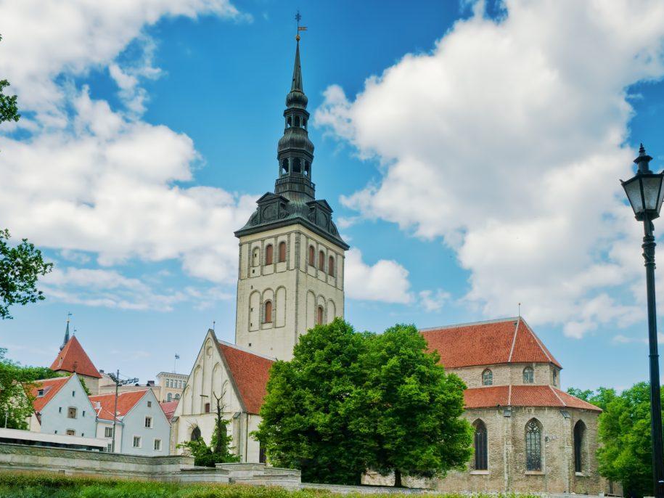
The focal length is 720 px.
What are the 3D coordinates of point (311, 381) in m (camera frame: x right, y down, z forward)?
(-1.17, 7.59, 41.03)

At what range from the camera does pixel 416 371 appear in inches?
1597

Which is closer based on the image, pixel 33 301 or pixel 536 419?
pixel 33 301

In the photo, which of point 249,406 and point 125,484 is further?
point 249,406

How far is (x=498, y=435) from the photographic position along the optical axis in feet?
167

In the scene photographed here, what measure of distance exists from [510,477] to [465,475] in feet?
10.8

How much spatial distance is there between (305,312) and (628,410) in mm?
27219

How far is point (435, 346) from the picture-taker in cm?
6023

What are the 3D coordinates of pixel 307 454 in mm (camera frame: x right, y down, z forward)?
(-1336, 11133, 38748)

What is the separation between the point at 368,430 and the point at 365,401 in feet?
5.81

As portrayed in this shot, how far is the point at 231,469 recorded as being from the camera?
1296 inches

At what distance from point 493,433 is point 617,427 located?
8.62 meters

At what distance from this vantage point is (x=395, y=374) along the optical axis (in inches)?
1586

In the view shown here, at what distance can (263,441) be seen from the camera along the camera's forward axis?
41431mm

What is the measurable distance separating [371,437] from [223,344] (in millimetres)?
19091

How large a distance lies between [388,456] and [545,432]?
51.8 ft

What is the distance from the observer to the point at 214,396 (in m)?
50.2

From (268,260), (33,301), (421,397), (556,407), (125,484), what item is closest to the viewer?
(33,301)

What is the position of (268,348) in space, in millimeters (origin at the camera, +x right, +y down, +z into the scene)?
(-5523, 8726, 62616)

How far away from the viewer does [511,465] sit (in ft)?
164

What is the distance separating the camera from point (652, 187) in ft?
34.4

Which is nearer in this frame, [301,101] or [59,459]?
[59,459]

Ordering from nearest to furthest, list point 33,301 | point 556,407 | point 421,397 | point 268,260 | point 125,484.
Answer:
point 33,301, point 125,484, point 421,397, point 556,407, point 268,260
